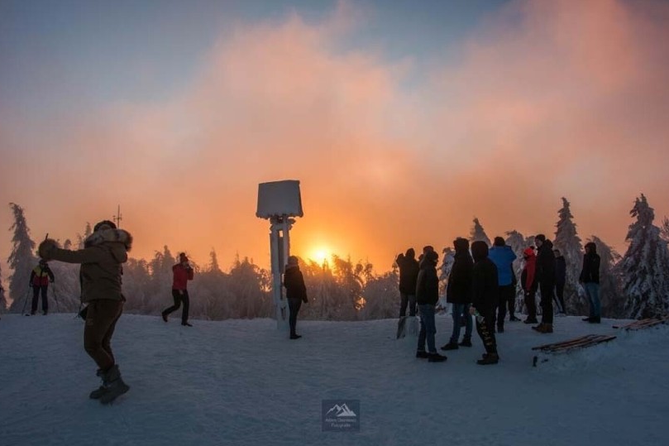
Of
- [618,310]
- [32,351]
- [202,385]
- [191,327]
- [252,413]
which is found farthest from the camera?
[618,310]

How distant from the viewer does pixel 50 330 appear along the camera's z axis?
11.8m

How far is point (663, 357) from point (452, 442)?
5.44 meters

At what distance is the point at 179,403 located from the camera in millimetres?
6452

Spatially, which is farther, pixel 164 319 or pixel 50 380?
pixel 164 319

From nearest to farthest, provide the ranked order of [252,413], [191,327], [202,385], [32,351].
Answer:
1. [252,413]
2. [202,385]
3. [32,351]
4. [191,327]

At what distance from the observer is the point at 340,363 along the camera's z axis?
9177 mm

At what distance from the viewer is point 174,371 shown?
27.1 ft

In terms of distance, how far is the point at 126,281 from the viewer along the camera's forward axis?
163ft

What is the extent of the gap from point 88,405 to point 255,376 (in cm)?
280

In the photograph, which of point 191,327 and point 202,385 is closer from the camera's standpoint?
point 202,385

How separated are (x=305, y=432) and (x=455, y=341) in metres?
5.14

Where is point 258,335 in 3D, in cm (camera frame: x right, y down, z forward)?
(-217, 321, 1238)

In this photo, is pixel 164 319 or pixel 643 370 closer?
pixel 643 370

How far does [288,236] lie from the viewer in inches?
561

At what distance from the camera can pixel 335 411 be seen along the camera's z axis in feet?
20.8

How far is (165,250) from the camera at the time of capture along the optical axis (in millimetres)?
68864

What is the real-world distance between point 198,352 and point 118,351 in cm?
166

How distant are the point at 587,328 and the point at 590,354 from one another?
3893 millimetres

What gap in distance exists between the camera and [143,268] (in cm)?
6113

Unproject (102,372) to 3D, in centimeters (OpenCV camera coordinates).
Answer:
(-336, 217, 632)

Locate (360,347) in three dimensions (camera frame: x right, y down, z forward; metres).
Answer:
(0.64, 3.10, 10.73)

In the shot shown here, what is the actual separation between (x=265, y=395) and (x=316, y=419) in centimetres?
127
